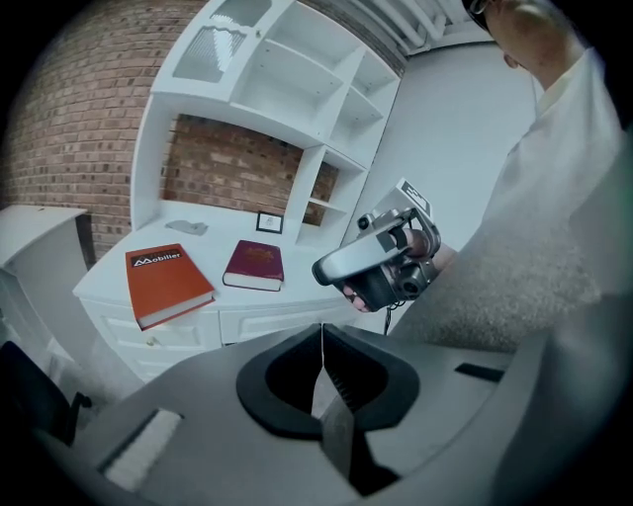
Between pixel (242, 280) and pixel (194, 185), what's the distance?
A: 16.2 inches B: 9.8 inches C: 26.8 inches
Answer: C
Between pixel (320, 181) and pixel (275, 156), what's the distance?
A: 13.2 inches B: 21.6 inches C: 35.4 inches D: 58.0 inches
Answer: A
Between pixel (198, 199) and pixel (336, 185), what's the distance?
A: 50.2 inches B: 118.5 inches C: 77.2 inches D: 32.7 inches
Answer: D
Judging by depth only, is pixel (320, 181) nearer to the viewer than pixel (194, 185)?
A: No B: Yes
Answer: A
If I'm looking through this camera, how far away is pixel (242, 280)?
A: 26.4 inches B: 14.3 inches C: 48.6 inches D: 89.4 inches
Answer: B
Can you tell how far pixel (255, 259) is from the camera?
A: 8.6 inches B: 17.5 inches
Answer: B
